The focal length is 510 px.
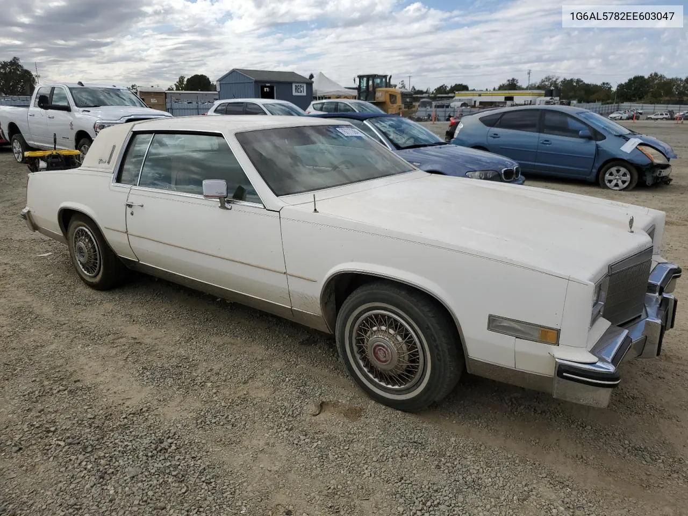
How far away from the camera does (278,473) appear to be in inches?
97.1

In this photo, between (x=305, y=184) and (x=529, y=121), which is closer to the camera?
(x=305, y=184)

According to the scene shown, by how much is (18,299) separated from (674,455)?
5060 mm

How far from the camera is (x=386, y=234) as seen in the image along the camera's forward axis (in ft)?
8.80

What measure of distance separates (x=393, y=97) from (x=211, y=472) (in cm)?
3636

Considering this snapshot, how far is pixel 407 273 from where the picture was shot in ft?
8.59

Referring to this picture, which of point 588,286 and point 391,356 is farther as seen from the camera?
point 391,356

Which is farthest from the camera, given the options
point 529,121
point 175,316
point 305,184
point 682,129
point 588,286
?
point 682,129

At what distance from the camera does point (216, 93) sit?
43688 mm

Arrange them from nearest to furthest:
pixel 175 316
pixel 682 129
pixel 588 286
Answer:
1. pixel 588 286
2. pixel 175 316
3. pixel 682 129

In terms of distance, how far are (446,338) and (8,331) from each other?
3.44 metres

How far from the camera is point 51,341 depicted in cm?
382

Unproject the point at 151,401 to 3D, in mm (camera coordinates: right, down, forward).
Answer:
(-1149, 856, 3055)

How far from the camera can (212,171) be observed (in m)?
3.56

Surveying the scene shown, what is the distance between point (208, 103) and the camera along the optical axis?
34.3 metres

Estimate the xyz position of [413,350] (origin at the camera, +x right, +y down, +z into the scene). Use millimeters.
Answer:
(372, 496, 2748)

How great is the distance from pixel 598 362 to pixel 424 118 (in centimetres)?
4611

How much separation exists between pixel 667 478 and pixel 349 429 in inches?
60.5

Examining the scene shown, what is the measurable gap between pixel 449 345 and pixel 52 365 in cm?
268

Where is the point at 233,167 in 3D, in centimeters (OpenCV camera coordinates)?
(-74, -61, 343)

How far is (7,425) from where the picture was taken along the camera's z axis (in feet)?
9.33

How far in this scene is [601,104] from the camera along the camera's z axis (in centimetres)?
5878

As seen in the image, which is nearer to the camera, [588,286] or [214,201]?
[588,286]
